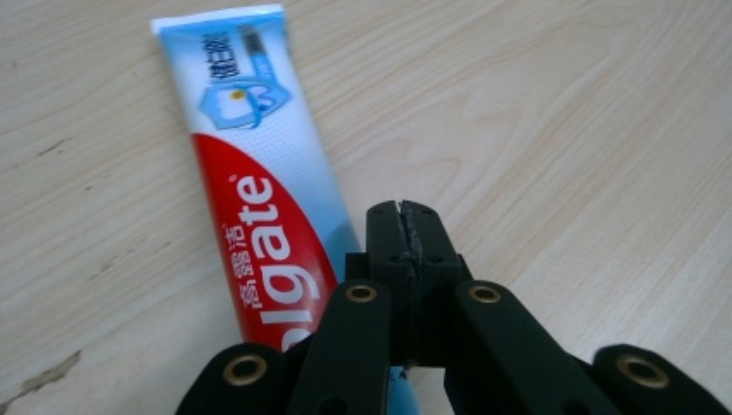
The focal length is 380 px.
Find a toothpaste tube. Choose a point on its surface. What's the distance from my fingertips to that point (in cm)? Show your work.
Where the fingertips would meet: at (398, 232), depth ≈ 11.4 cm
Toothpaste tube: at (285, 236), depth ≈ 12.0 cm
Ahead = object depth − fingertip depth = 12.0 − 11.4 = 0.6 cm
Right of the fingertips ≈ -3.5 cm
Down from the fingertips ≈ 0.2 cm
Total distance = √(ahead² + right² + down²) = √(0.6² + (-3.5)² + 0.2²) = 3.6 cm
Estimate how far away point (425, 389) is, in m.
0.099
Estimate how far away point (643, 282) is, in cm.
14.0
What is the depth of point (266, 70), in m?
0.148
